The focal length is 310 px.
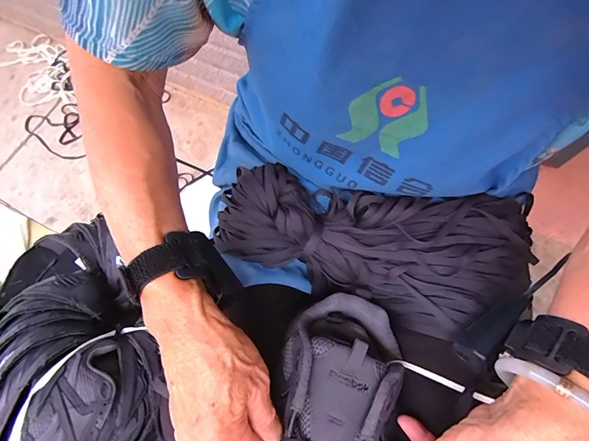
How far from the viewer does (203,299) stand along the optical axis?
0.204m

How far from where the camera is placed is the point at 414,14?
178 mm

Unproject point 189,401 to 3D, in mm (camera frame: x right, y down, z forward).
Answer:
(-65, 112, 193)

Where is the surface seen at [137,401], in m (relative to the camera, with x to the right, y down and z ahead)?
(-0.236, 0.272, 0.469)

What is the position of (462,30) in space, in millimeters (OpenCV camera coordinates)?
(99, -112, 184)

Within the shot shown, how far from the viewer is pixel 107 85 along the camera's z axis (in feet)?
0.729

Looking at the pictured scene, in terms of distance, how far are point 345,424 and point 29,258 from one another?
2.407 feet

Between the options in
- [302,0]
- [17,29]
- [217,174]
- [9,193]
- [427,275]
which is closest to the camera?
[302,0]

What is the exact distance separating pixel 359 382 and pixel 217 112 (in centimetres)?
88.3

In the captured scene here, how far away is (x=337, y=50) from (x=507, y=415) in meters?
0.245

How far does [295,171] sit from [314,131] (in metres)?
0.082

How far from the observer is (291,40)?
0.685 feet

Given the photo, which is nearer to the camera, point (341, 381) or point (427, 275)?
point (341, 381)

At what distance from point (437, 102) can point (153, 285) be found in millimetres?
234

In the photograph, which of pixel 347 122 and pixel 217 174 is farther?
pixel 217 174

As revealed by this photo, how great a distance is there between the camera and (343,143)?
0.260m

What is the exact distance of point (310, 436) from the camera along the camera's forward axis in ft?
0.761

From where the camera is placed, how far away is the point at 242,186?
12.37 inches

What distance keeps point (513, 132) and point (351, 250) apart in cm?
15.9

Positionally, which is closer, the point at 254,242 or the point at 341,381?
the point at 341,381

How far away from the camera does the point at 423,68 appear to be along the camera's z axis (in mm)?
208

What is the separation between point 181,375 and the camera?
195 millimetres

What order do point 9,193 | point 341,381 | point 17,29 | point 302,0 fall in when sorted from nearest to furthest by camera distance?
1. point 302,0
2. point 341,381
3. point 9,193
4. point 17,29
